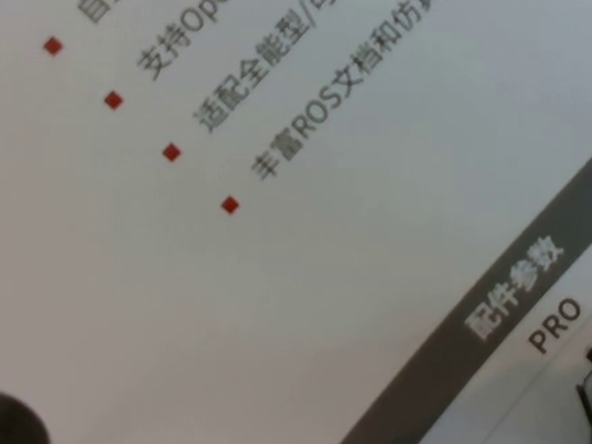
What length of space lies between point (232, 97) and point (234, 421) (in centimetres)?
4.9

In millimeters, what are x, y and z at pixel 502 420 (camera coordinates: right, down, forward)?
(32, 31, 125)

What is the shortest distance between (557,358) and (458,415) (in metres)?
0.018

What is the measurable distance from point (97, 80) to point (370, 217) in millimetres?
46

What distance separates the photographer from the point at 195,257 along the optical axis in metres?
0.122

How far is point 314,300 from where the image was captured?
0.124 m

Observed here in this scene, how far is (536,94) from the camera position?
12.9cm

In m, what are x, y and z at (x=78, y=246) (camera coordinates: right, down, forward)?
(-0.032, 0.004, 0.121)

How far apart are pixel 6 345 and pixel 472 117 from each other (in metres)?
0.078

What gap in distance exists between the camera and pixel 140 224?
0.122 m

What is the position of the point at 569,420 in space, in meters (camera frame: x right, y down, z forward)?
(0.042, 0.031, 0.125)

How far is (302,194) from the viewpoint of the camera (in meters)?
0.124

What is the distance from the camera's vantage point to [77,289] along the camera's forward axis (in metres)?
0.121

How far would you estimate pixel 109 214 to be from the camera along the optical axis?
12.2 centimetres

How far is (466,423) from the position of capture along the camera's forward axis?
0.125 m

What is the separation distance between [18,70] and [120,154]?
1.9 cm

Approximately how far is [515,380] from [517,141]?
0.123 feet

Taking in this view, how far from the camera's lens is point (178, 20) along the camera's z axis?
0.122m
